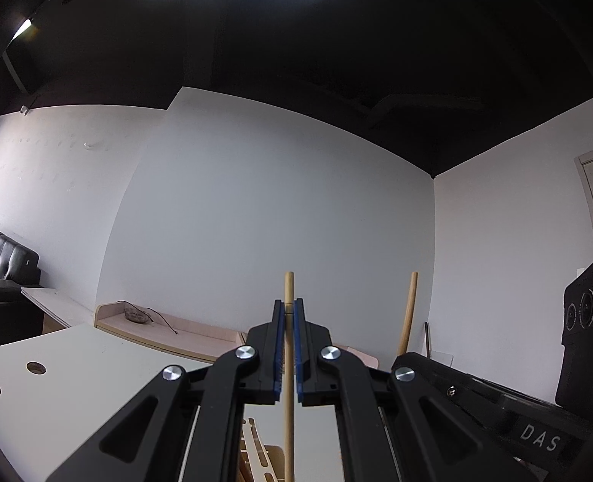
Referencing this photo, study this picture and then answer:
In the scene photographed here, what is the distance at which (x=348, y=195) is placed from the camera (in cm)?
173.8

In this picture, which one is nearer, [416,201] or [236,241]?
[236,241]

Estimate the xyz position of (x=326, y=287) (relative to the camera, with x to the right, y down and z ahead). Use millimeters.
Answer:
(203, 308, 1555)

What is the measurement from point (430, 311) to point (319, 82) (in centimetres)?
220.9

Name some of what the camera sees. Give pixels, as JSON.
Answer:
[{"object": "holder", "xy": [263, 465]}, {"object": "wooden chopstick", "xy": [288, 434]}]

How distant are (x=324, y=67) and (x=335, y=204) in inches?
46.66

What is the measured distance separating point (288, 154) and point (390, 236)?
3.325ft

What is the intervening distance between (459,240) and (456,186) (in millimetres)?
521

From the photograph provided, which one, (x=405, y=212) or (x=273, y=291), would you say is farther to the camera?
(x=405, y=212)

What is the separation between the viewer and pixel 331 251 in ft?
5.30

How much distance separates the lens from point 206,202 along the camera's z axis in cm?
145.8

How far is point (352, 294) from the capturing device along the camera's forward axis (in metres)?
1.59

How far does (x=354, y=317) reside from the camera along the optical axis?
156.3 cm

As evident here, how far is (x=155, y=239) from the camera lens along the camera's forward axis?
4.336 feet

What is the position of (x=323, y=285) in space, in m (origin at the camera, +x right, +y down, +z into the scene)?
(0.184, 0.300, 1.553)

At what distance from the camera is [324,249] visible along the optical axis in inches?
63.19

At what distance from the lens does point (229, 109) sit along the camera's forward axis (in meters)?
1.64

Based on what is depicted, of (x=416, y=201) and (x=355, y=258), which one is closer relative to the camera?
(x=355, y=258)
